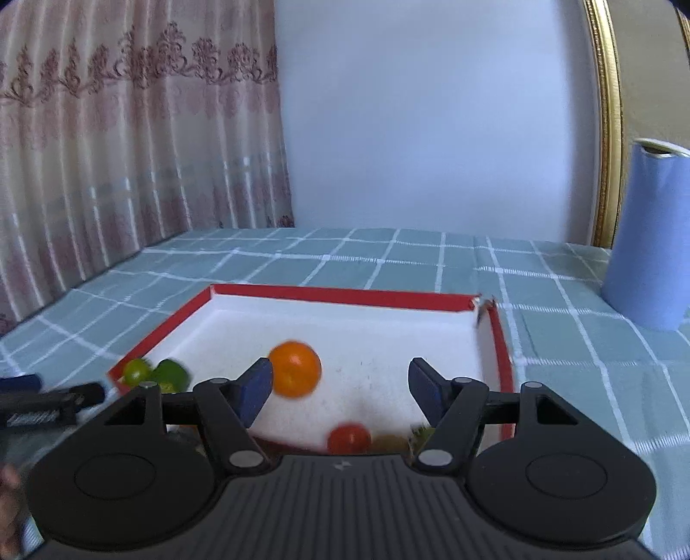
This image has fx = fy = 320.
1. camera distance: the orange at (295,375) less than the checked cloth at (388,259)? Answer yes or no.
yes
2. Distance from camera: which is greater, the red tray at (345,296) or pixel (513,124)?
pixel (513,124)
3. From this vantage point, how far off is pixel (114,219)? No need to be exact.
85 centimetres
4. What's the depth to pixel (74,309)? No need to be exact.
41 centimetres
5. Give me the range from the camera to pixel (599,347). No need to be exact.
25 centimetres
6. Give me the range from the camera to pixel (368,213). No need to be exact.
122 centimetres
